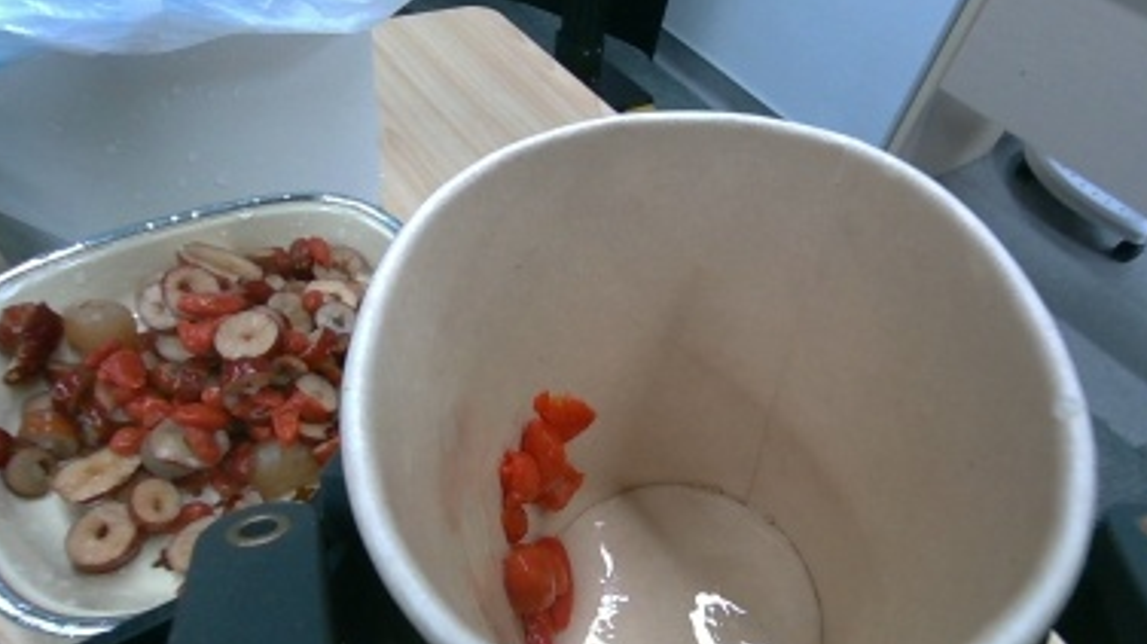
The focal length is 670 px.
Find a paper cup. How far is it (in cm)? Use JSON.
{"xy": [718, 413], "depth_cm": 16.2}
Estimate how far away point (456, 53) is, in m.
0.582
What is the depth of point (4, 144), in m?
0.247
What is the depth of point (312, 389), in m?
0.195
